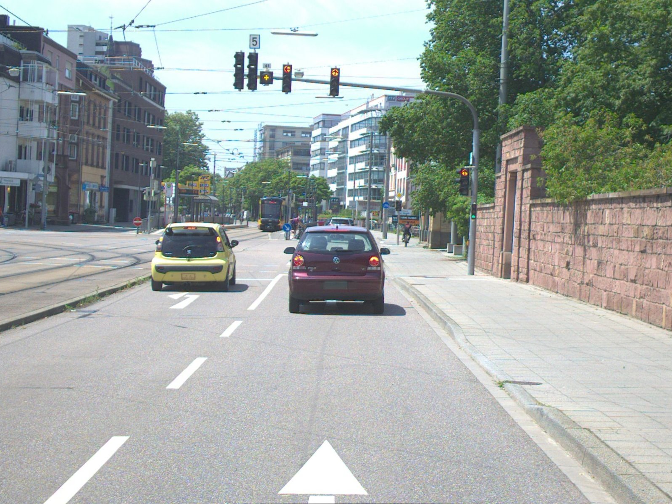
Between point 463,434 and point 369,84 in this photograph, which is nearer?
point 463,434

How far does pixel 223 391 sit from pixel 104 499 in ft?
16.4

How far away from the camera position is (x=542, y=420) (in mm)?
11103

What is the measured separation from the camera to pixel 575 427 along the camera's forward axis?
995cm

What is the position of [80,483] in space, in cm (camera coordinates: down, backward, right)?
(131, -822, -146)

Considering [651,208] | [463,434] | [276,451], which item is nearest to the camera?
[276,451]

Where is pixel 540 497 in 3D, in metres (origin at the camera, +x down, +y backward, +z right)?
(1.36, -8.03, 1.14)

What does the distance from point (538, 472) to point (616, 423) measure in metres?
1.61

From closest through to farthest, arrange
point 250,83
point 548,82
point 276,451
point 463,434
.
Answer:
point 276,451, point 463,434, point 250,83, point 548,82

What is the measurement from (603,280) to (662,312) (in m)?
4.78

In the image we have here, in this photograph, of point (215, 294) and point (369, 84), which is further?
point (369, 84)

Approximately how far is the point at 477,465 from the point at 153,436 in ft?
8.03

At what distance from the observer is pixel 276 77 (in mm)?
41741

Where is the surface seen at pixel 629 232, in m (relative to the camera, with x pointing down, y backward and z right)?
(-0.32, -23.37, 4.78)

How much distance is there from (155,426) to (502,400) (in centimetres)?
333

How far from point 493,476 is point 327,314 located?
1467 centimetres

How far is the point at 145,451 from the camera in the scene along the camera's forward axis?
942 centimetres

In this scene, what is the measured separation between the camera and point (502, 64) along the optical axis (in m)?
57.6

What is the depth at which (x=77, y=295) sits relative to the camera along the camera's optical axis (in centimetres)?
2555

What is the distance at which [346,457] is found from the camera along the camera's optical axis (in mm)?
9280

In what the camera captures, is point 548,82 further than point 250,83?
Yes

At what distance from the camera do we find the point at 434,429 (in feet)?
34.6

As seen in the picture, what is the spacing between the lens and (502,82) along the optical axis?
52212mm
